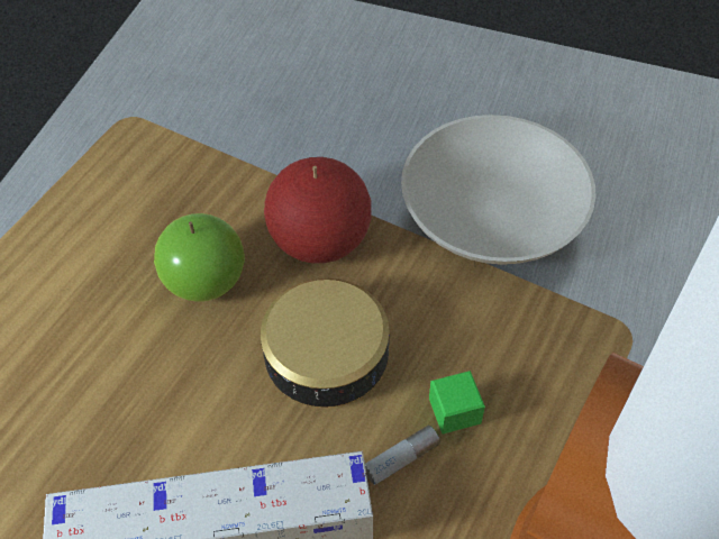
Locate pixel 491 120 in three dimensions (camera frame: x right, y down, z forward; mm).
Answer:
(103, -117, 710)

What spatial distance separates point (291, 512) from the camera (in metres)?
0.52

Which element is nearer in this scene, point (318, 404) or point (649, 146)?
point (318, 404)

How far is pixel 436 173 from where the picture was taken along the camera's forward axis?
0.70m

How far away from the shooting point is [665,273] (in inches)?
26.02

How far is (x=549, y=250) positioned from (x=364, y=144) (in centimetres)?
19.0

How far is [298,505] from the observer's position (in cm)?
51.8

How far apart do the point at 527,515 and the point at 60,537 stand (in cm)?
26.5

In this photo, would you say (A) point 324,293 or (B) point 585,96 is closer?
(A) point 324,293

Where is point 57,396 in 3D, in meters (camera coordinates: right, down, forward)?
(-0.202, 0.085, 0.608)

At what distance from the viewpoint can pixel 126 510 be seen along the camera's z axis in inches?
20.39

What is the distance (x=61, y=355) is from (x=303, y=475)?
208 millimetres

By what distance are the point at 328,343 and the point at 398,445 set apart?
0.08 m

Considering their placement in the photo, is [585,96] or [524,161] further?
[585,96]

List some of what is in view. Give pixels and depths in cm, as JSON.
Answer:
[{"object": "bowl", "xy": [498, 189], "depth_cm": 70.4}, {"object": "can", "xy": [325, 343], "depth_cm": 58.9}, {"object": "block", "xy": [456, 402], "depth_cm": 57.1}, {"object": "battery", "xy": [401, 454], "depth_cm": 56.5}]

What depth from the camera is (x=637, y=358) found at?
62.0 cm

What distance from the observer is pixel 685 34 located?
2.00 metres

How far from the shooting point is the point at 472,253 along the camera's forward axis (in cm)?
65.9
